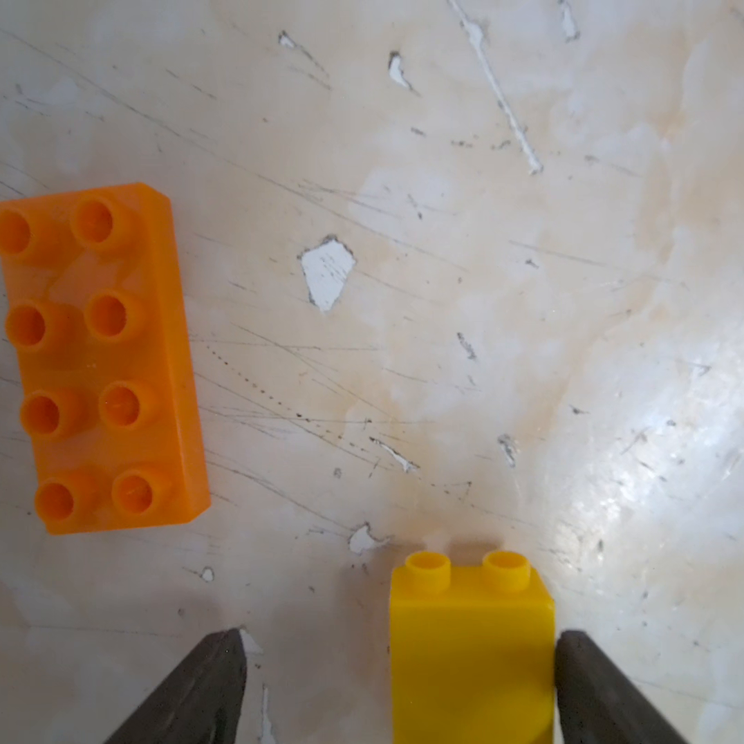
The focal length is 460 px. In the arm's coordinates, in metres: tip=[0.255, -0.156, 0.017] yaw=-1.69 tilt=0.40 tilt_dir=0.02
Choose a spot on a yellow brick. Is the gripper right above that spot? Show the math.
Yellow brick: pixel (472, 682)
Where the gripper would land: (389, 658)
Offset right in the picture ≈ 0.016 m
Offset up in the picture ≈ 0.001 m
Picture right, in the arm's axes = (cos(yaw), sin(yaw)) = (cos(-1.69), sin(-1.69)) = (-0.119, -0.993)
Picture up, in the arm's axes = (-sin(yaw), cos(yaw)) = (0.993, -0.119)
Move = offset right × picture right + offset up × picture up = 0.016 × (-0.119, -0.993) + 0.001 × (0.993, -0.119) = (-0.001, -0.016) m
New position = tip + move = (0.255, -0.156) + (-0.001, -0.016) = (0.254, -0.172) m
Distance to move = √((-0.001)² + (-0.016)²) = 0.016 m
Lined up (within 0.02 m)? 0.016 < 0.02, so yes
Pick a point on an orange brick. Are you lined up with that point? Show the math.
Orange brick: pixel (101, 359)
Where the gripper would land: (389, 658)
Offset right in the picture ≈ -0.056 m
Offset up in the picture ≈ 0.058 m
Picture right, in the arm's axes = (cos(yaw), sin(yaw)) = (cos(-1.69), sin(-1.69)) = (-0.119, -0.993)
Picture up, in the arm's axes = (-sin(yaw), cos(yaw)) = (0.993, -0.119)
Move = offset right × picture right + offset up × picture up = -0.056 × (-0.119, -0.993) + 0.058 × (0.993, -0.119) = (0.064, 0.049) m
New position = tip + move = (0.255, -0.156) + (0.064, 0.049) = (0.319, -0.107) m
Distance to move = √(0.064² + 0.049²) = 0.081 m
Lined up (within 0.02 m)? 0.081 ≥ 0.02, so no
